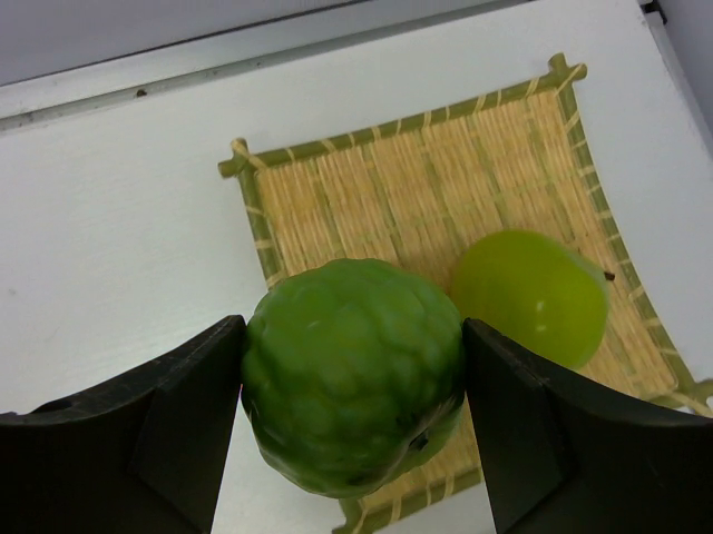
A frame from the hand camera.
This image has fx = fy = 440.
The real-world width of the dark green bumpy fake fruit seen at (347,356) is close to 0.064 m.
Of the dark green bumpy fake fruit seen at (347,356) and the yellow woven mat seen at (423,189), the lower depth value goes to the dark green bumpy fake fruit.
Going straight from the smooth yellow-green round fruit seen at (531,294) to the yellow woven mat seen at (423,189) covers 0.095 m.
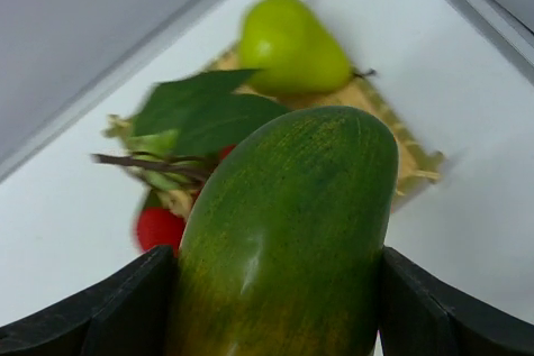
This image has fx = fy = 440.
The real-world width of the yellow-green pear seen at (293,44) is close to 0.075 m.
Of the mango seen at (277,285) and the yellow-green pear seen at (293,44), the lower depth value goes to the mango.
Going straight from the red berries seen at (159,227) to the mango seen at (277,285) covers 0.224 m.
